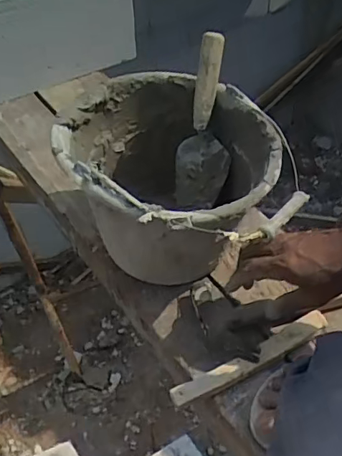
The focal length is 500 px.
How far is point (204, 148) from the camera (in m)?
0.70
